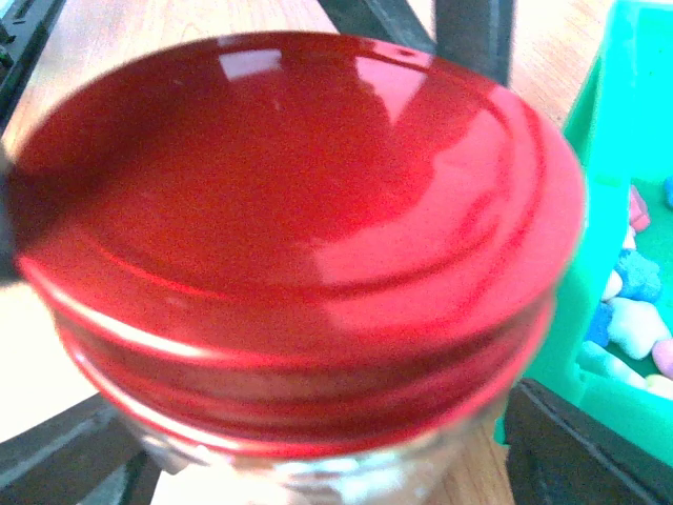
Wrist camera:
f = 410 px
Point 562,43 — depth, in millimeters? 317 millimeters.
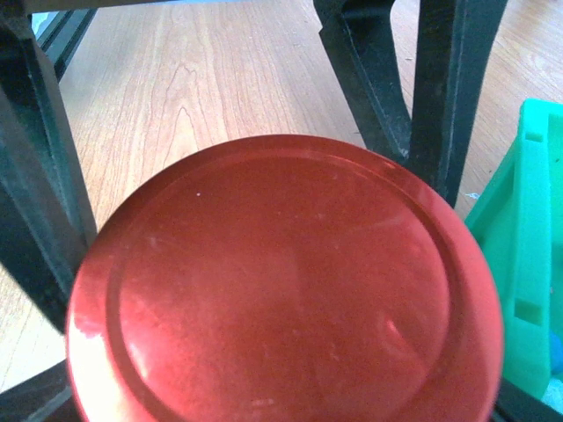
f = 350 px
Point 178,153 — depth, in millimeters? 262 millimeters.
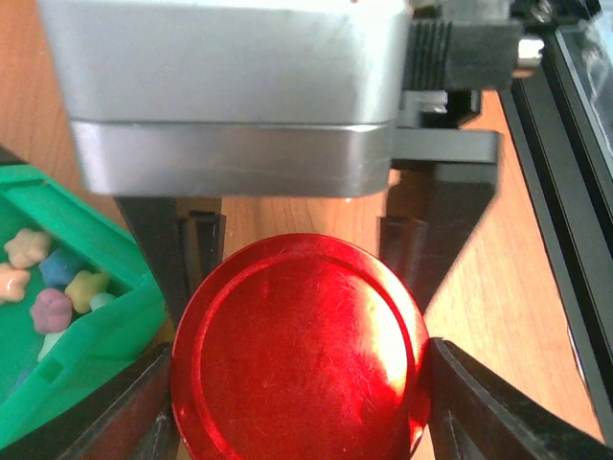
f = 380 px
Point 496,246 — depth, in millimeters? 227 millimeters.
